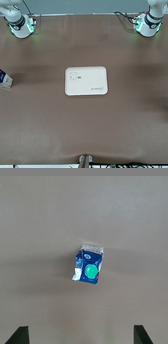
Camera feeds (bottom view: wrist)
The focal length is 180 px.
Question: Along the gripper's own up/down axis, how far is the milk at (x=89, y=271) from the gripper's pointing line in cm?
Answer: 0.8 centimeters up in the tool frame.

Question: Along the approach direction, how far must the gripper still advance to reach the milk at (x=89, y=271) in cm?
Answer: About 28.3 centimeters.

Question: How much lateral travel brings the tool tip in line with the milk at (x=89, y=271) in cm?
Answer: Approximately 0.6 centimeters to the right.

